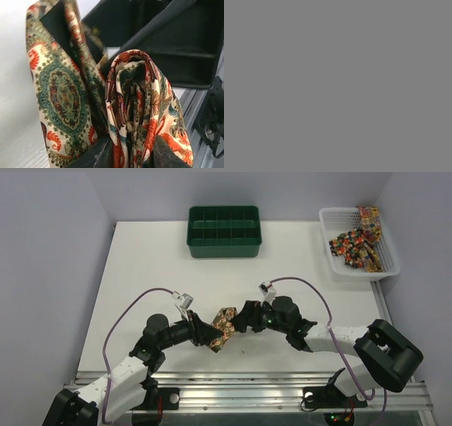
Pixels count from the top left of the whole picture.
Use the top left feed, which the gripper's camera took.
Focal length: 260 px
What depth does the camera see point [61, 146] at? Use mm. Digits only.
132
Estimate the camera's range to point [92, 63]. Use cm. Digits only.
15.0
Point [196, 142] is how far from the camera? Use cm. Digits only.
41.6
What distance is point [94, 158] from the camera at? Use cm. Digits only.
10.1
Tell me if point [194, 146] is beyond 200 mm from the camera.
yes
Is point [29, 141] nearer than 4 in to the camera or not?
no
